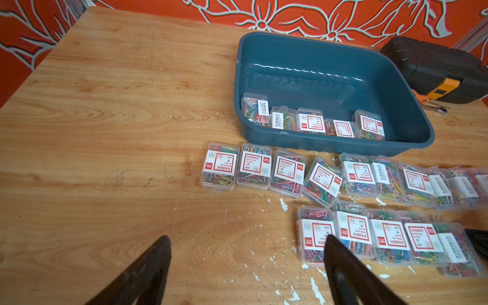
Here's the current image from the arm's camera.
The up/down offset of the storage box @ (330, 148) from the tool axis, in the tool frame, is 43 millimeters down.
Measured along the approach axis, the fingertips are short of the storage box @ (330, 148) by 194 millimeters.
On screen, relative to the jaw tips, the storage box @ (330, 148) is higher.
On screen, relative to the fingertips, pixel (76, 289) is lower.
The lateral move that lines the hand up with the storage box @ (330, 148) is 140 millimeters to the right.
